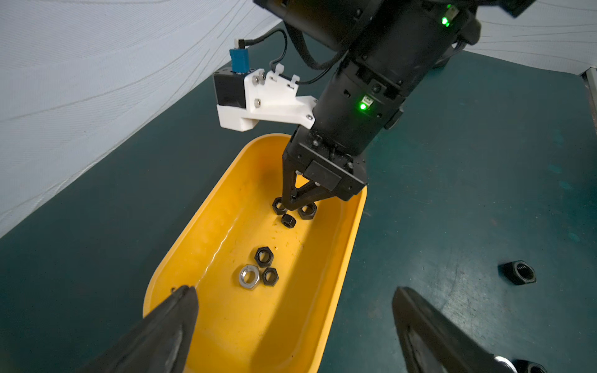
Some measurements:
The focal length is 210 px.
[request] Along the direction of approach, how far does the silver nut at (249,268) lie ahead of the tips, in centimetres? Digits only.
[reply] 11
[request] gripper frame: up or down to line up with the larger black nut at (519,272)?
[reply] down
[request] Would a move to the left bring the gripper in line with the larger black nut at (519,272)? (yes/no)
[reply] no
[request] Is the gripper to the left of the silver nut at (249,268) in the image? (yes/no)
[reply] no
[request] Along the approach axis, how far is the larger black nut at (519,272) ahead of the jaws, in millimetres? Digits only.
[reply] 114
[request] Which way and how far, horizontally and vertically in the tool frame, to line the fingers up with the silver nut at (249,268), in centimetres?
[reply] 5 to the left and 11 down
